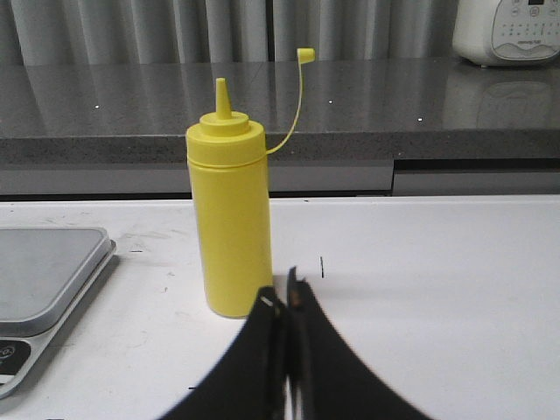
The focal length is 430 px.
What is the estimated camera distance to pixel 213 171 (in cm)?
31.8

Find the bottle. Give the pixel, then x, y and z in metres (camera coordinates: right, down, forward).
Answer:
[230,219], at (-0.037, 0.015, 0.335)

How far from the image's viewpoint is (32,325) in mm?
336

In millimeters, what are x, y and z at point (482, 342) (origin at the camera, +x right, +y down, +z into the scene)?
(164, 114, 347)

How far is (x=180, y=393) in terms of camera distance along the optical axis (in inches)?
12.30

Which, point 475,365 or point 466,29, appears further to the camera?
point 466,29

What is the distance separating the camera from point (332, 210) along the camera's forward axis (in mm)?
561

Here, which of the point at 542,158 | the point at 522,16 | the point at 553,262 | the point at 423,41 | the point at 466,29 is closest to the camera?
the point at 553,262

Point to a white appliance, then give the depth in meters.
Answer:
[507,30], 0.847 meters

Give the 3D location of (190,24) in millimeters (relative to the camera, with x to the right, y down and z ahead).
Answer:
(-223, -447, 1109)

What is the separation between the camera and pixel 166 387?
0.318m

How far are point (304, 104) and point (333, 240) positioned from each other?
278mm

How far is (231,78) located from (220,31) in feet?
0.855

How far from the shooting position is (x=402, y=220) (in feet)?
1.735

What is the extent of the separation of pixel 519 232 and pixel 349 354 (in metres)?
0.494

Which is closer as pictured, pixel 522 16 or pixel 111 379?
pixel 111 379

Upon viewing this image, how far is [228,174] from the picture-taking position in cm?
31.8

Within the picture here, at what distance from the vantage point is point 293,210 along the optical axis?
0.564 m

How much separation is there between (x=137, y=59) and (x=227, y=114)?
0.938 meters
